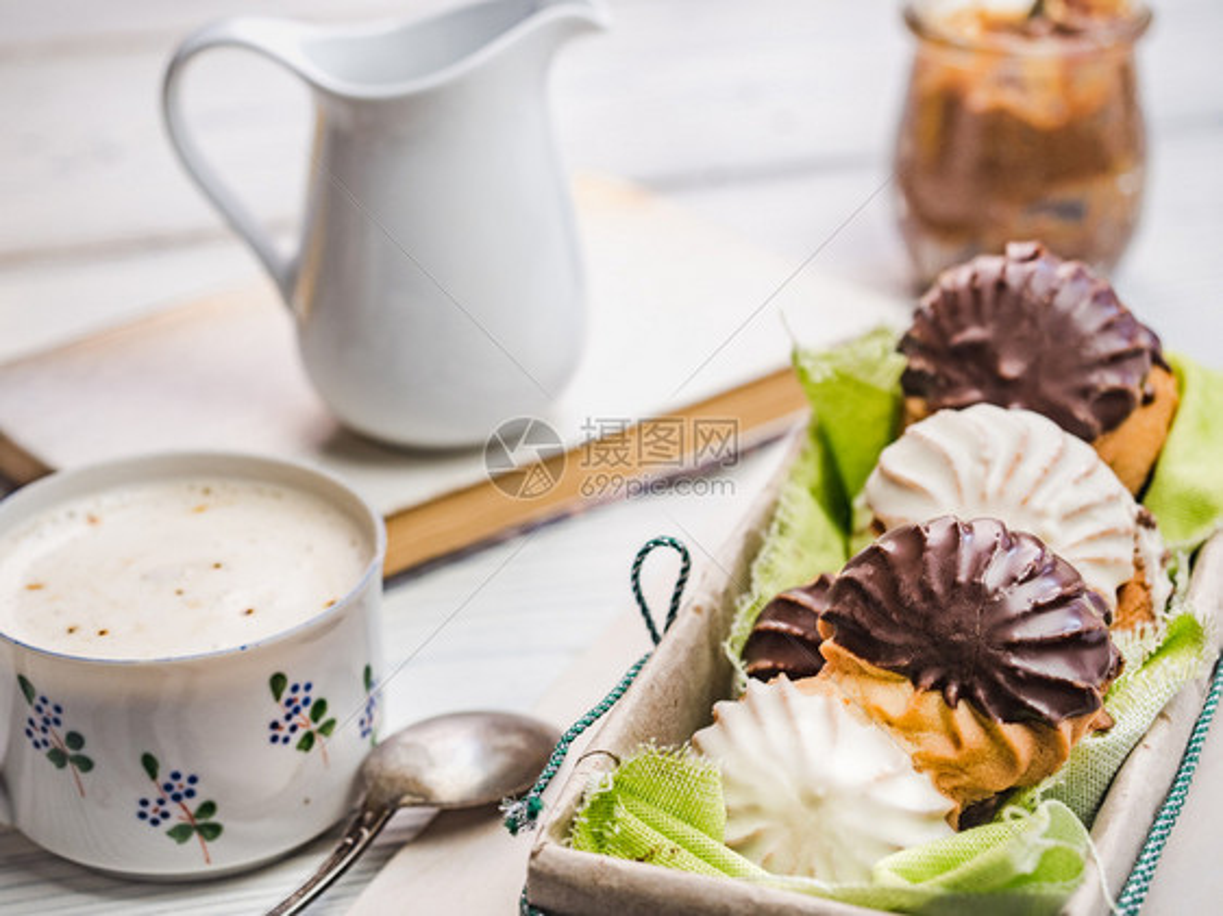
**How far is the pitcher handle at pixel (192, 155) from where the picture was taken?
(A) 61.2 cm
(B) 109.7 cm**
(A)

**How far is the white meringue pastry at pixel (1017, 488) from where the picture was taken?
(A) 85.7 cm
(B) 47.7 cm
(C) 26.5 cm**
(B)

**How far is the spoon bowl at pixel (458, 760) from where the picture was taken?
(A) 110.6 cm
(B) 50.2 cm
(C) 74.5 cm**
(B)

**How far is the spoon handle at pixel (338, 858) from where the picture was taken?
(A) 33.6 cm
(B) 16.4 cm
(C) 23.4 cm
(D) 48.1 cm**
(D)

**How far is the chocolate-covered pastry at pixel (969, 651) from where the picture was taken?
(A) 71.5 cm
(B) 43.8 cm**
(B)

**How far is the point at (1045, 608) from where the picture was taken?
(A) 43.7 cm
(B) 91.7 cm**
(A)

